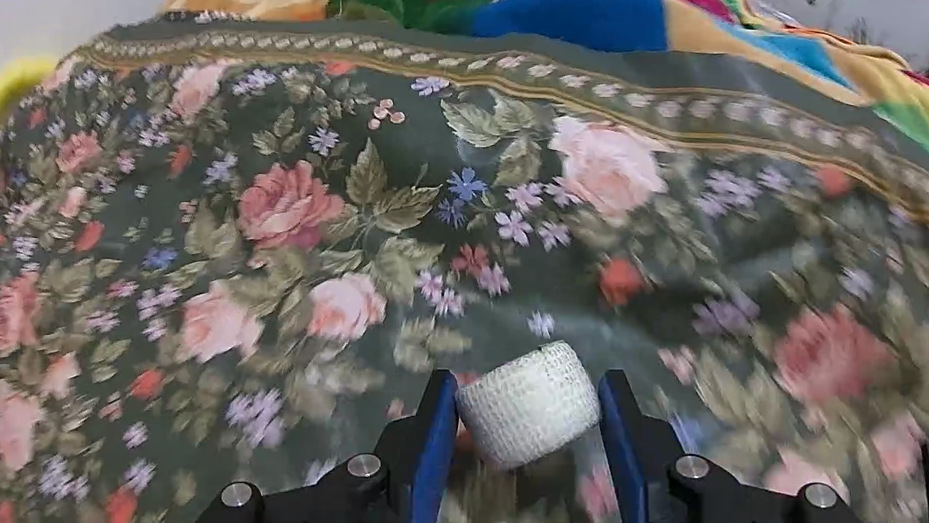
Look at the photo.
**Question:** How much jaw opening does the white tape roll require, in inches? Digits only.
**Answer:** 1.2

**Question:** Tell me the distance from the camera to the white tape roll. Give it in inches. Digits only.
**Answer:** 3.7

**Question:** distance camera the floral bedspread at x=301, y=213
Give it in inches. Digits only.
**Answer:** 7.6

